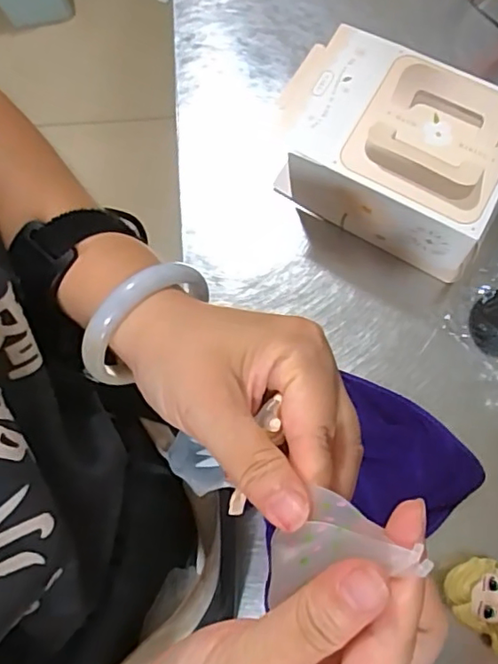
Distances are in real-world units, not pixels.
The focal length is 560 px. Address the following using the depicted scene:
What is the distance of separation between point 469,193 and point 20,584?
1.259ft

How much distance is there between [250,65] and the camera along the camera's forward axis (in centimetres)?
59.9

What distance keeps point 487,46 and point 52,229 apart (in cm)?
55.2

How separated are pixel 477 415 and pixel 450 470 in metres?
0.071

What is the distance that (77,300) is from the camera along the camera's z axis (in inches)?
10.56

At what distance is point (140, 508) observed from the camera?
0.343m

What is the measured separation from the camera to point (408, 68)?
44.7cm

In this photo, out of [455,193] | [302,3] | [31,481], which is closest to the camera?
[31,481]

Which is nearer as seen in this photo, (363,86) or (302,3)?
(363,86)

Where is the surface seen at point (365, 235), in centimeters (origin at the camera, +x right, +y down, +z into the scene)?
(11.2, -9.2, 51.7)

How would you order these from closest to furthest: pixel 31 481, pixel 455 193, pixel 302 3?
pixel 31 481
pixel 455 193
pixel 302 3

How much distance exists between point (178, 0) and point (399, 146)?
1.192ft

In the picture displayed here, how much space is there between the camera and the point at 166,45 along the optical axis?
6.157 ft

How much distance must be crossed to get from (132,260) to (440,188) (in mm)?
272

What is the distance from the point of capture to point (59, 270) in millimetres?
268

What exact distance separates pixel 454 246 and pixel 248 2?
0.390m

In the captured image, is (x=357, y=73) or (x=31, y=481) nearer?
(x=31, y=481)

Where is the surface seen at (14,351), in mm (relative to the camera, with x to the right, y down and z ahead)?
(-92, 7, 242)

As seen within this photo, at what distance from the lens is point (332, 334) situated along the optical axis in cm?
53.6

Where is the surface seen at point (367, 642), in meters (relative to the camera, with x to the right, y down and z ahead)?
(0.037, 0.093, 0.167)

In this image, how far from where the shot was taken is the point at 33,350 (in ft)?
0.809

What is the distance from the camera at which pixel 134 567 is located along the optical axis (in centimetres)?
33.8

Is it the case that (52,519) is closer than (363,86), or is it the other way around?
(52,519)
